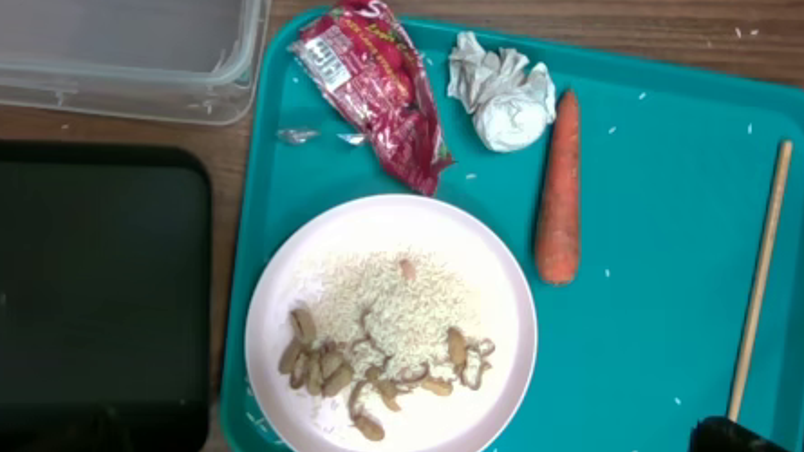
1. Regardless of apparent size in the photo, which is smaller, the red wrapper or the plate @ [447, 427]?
The red wrapper.
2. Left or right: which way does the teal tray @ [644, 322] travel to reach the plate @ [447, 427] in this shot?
Left.
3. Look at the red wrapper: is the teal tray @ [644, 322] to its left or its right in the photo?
Right.
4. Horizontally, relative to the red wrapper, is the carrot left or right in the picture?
Right.
